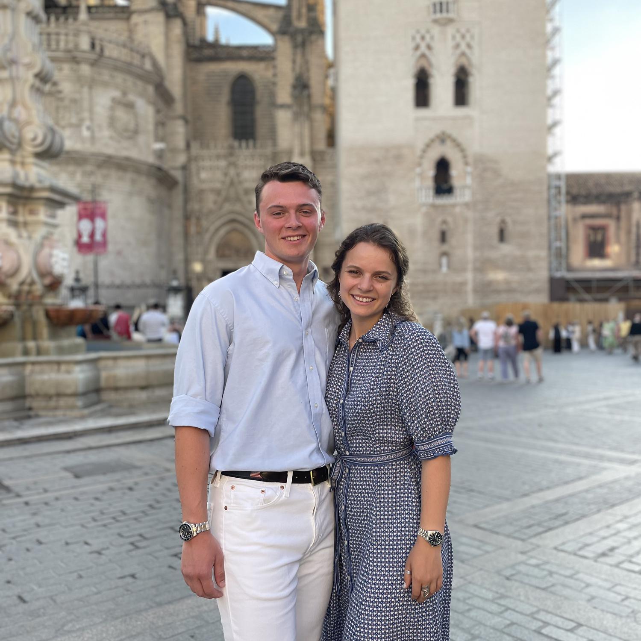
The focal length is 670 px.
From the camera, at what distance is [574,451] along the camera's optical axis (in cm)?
767

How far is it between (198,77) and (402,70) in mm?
12488

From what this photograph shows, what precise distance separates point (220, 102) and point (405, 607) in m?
40.2

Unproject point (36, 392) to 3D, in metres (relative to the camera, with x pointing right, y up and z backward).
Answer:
(-3.87, -0.98, -9.09)

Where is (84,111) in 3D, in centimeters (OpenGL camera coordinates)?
(-1050, 930, -2969)

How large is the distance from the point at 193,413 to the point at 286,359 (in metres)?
0.35

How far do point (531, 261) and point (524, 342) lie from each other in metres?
20.0

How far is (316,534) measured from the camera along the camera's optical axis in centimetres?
212

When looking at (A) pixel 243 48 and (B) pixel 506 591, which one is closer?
(B) pixel 506 591

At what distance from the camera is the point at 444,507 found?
2033 millimetres

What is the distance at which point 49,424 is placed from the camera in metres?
8.57

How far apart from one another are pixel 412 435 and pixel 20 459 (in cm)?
628

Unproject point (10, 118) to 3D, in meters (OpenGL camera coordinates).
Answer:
(-4.64, 3.02, -9.98)

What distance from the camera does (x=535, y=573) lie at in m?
4.09

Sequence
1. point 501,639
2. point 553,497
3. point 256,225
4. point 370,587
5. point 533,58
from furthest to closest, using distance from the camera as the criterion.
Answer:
point 533,58
point 553,497
point 501,639
point 256,225
point 370,587

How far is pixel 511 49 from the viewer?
3422 centimetres

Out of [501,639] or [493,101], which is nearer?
[501,639]

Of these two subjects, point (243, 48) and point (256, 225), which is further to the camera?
point (243, 48)

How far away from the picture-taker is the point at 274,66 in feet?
128

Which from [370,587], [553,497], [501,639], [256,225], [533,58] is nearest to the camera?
[370,587]

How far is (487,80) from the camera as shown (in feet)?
112

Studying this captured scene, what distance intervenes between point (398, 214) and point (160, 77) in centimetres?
1372

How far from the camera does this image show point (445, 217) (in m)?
34.3
